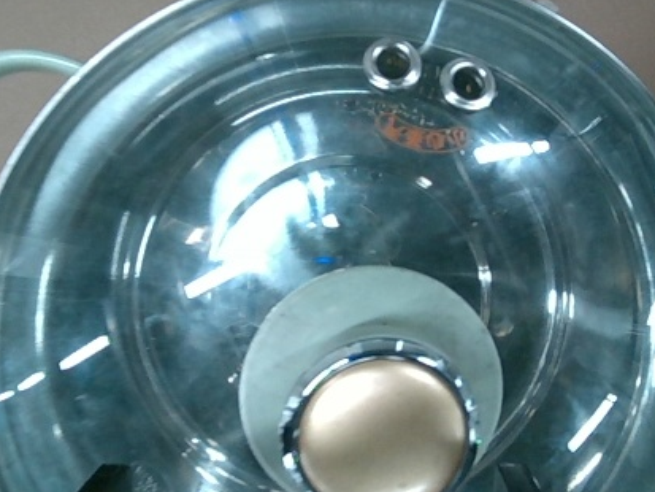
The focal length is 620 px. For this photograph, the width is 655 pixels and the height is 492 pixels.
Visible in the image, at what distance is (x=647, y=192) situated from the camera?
0.190 metres

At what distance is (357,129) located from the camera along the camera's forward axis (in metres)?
0.189

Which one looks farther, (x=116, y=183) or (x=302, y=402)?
(x=116, y=183)

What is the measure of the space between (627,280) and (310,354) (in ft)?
0.374

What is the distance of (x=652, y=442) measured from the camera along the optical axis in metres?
0.201

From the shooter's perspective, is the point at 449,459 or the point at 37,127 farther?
the point at 37,127

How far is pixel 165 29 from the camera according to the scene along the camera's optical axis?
0.169m

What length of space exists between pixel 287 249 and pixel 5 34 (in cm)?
21.2

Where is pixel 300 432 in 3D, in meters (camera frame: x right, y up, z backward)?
(-0.006, -0.041, -0.135)

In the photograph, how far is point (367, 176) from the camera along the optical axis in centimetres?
19.8

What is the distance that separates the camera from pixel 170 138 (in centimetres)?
18.8

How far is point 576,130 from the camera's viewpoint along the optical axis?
18.9 cm

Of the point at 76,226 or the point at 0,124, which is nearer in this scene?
the point at 76,226

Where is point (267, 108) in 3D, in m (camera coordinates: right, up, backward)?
(-0.018, 0.042, -0.189)

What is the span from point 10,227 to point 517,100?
0.510 ft

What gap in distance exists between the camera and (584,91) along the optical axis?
0.601ft

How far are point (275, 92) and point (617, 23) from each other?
224mm

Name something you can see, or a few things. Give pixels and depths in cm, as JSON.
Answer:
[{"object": "round metal knob", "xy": [376, 437], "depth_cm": 13.5}]
